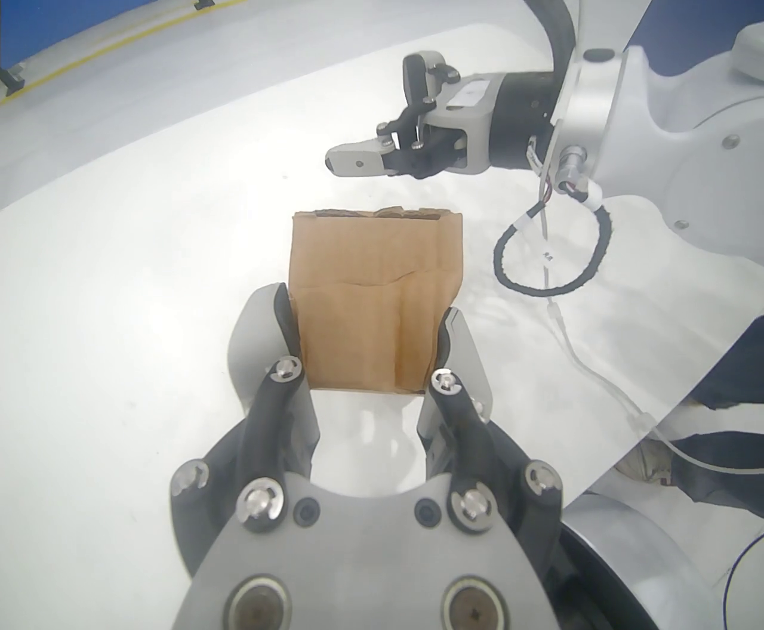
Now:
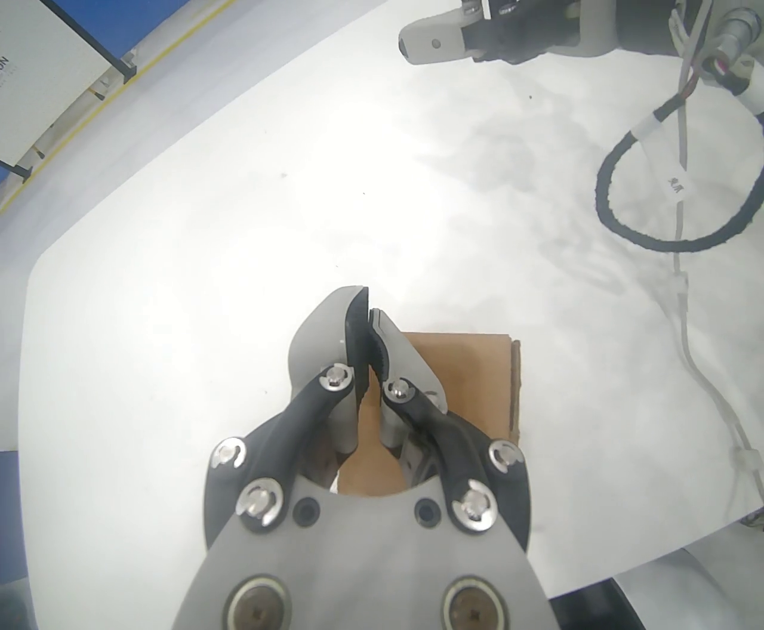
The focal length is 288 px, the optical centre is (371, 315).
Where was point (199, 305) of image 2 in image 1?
[195, 294]
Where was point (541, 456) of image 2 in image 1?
[551, 378]
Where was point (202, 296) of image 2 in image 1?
[197, 285]
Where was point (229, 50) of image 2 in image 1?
[139, 77]
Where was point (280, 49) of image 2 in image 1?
[199, 85]
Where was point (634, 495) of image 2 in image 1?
[615, 394]
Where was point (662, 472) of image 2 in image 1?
[627, 376]
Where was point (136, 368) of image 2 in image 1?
[103, 373]
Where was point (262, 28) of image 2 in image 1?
[179, 63]
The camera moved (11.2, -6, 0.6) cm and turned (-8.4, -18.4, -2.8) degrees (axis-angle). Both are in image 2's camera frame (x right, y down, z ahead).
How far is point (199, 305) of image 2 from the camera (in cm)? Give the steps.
Match in image 1: (195, 294)
Lens distortion: small
Without the rotation = (195, 294) rotated by (8.4, 18.4, 2.8) degrees = (304, 250)
Disparity in x = 304 − 199 = 105 px
Pixels from centre = 304 − 371 = -67 px
Depth = (focal length × move right − pixels from centre × move ahead) / disparity = (288 × 11.2 − (-67) × 0.6) / 105 = (3225.6 − (-40.2)) / 105 = 3265.8 / 105 = 31.1 cm
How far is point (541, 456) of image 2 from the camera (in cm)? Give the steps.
Match in image 1: (551, 378)
Lens distortion: small
Without the rotation = (551, 378) rotated by (8.4, 18.4, 2.8) degrees = (706, 361)
Disparity in x = 706 − 541 = 165 px
Pixels from centre = 706 − 371 = 335 px
Depth = (focal length × move right − pixels from centre × move ahead) / disparity = (288 × 11.2 − 335 × 0.6) / 165 = (3225.6 − 201) / 165 = 3024.6 / 165 = 18.3 cm
